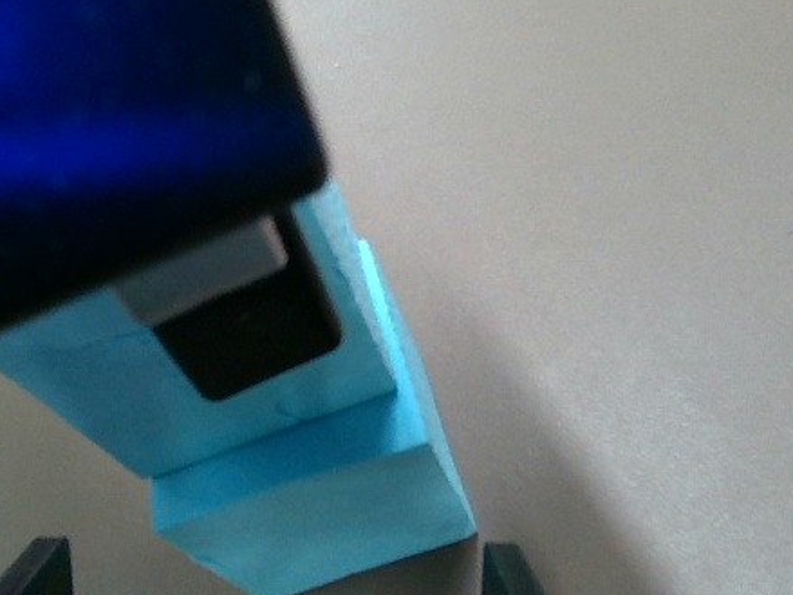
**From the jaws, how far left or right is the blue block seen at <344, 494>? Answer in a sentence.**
The left-right offset of the blue block seen at <344, 494> with respect to the end effector is 14 millimetres to the right.

